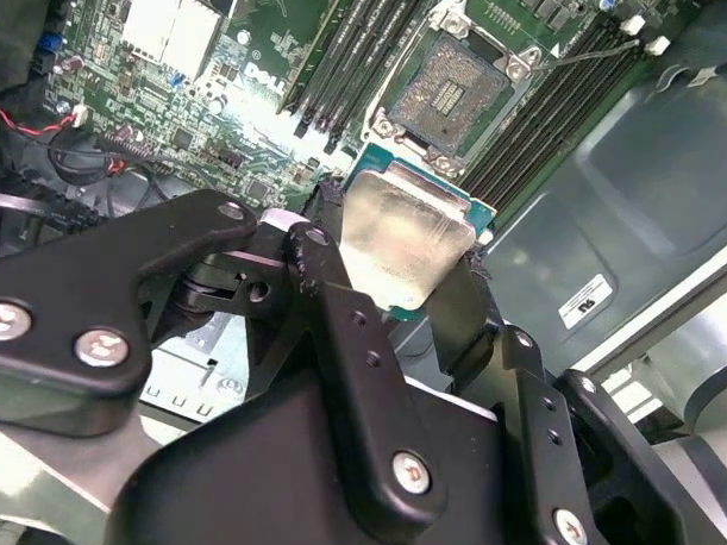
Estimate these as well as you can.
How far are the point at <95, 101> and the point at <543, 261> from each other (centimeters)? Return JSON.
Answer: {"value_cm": 29.7}
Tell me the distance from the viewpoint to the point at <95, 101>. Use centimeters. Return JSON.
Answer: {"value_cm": 29.6}
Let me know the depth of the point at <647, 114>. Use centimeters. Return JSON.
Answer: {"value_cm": 26.9}
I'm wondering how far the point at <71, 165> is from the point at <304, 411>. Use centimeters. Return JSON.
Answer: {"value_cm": 31.5}
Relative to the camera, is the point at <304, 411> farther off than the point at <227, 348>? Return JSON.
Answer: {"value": false}
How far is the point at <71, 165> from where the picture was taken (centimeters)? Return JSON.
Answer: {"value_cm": 31.0}
